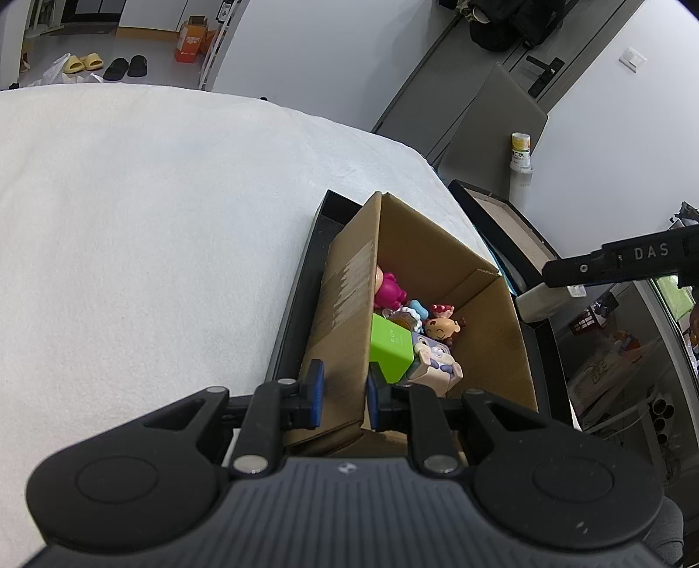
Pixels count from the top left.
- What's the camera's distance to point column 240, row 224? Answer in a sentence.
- Seen from the camera, point column 240, row 224 lies at a depth of 0.307 m.
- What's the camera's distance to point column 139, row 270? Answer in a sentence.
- Seen from the camera, point column 139, row 270 lies at a depth of 0.221 m.
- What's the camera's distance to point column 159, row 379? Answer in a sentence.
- Seen from the camera, point column 159, row 379 lies at a depth of 0.183 m.
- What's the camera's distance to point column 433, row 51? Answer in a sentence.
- Seen from the camera, point column 433, row 51 lies at a depth of 1.272 m.
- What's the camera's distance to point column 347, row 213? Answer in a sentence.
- Seen from the camera, point column 347, row 213 lies at a depth of 0.372 m.
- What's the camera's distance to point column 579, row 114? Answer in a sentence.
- Seen from the camera, point column 579, row 114 lies at a depth of 0.777 m.
